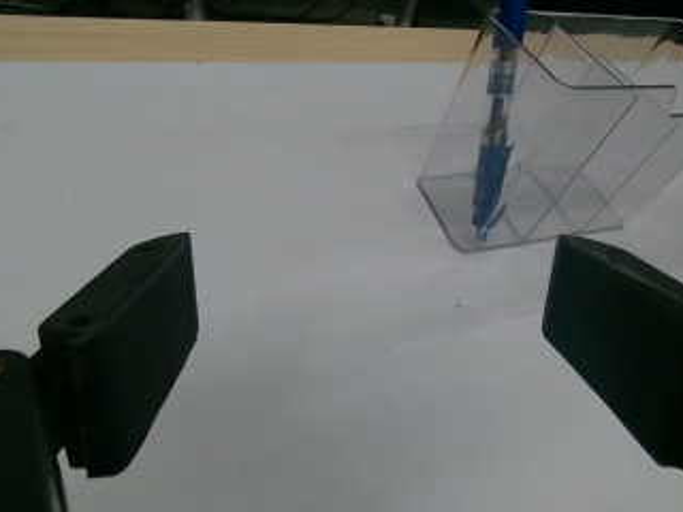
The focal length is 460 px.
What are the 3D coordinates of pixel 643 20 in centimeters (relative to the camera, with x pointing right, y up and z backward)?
(15.4, 12.1, -23.5)

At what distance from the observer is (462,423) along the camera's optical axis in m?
0.189

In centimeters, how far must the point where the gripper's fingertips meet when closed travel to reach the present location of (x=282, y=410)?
9.4

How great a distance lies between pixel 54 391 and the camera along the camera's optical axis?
66 mm

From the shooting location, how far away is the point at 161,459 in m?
0.160

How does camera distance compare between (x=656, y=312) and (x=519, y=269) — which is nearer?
(x=656, y=312)

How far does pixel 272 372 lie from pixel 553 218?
0.169 metres

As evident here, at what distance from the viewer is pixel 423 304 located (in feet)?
0.732

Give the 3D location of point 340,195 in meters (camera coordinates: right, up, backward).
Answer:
(-0.001, 0.034, -0.259)

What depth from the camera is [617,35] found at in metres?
0.238

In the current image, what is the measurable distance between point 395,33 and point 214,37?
17.2 centimetres

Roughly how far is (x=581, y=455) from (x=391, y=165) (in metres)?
0.181

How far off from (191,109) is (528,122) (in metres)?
0.193

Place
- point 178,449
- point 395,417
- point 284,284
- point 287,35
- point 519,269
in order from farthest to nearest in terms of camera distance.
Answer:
point 287,35, point 519,269, point 284,284, point 395,417, point 178,449

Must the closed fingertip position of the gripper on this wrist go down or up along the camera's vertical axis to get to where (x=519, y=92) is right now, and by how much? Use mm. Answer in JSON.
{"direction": "up", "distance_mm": 71}

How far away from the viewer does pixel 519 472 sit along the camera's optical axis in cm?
18.1

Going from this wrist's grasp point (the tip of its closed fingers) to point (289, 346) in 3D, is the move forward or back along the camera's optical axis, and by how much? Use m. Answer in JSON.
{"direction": "forward", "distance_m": 0.085}

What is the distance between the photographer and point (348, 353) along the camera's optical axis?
20.0 cm

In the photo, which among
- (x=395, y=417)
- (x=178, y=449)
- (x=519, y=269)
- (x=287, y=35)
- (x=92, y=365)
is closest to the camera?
(x=92, y=365)

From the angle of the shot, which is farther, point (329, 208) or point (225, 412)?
point (329, 208)

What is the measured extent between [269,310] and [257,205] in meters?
0.064

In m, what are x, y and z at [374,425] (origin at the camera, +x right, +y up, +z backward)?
(0.013, -0.067, -0.182)

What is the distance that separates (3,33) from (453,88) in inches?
12.89

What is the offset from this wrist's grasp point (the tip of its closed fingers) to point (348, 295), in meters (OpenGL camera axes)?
(-0.006, -0.017, -0.106)

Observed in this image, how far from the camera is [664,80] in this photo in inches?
9.80

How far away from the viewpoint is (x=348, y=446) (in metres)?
0.175

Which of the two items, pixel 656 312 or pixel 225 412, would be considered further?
pixel 225 412
